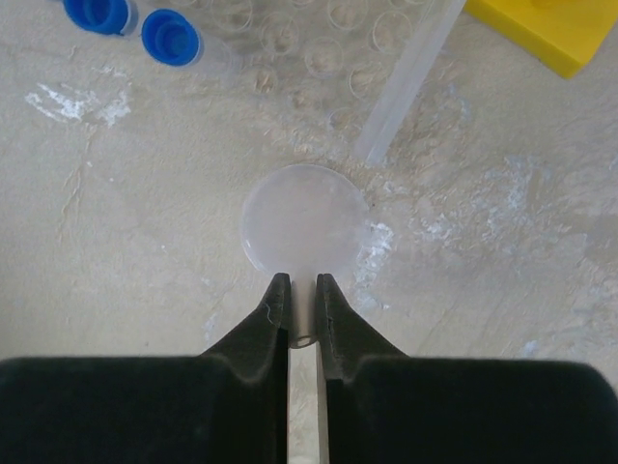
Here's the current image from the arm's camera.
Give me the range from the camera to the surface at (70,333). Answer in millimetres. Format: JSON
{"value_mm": 229}
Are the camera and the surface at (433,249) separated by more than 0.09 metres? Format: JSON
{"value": true}
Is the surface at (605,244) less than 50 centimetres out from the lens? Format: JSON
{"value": true}
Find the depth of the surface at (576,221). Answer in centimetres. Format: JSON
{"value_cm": 22.4}
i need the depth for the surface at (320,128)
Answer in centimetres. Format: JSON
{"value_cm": 20.0}
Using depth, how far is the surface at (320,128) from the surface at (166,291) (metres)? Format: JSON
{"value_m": 0.117}
